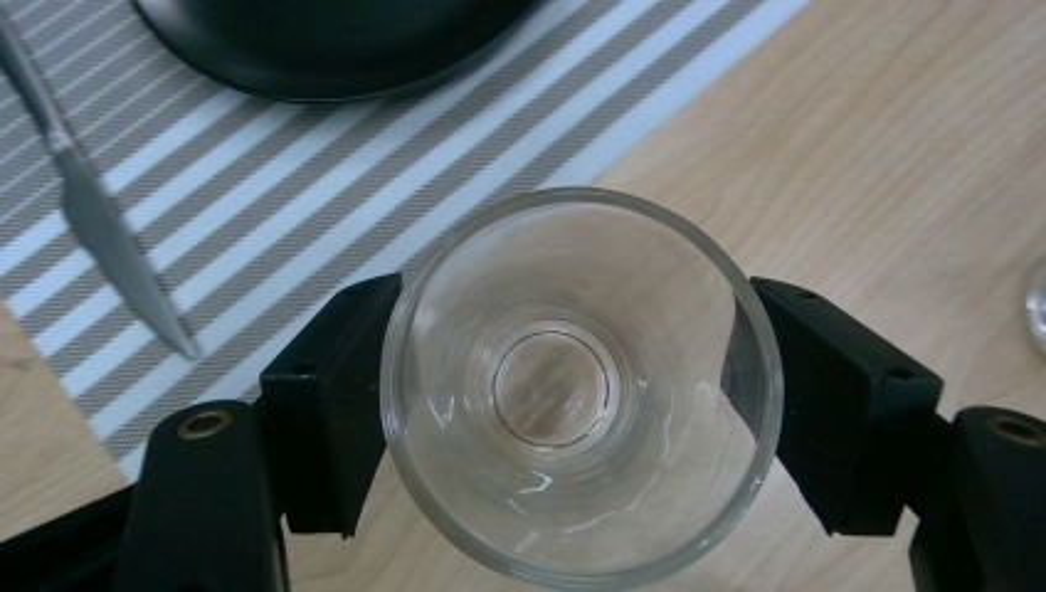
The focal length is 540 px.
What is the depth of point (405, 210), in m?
0.24
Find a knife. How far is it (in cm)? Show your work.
Position in the image: (92, 215)
Opposite edges: (61, 206), (100, 184)
Size in the image = √((100 - 61)² + (206 - 184)²) = 45 px
Physical size ≈ 2.0 cm
Distance = focal length · physical size / size in the image = 540 · 2.0 / 45 = 24.0 cm
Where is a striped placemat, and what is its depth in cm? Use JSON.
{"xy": [289, 201], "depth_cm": 24.0}
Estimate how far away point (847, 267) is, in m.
0.23
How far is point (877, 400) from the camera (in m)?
0.07
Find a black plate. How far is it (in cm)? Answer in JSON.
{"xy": [292, 50], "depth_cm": 24.2}
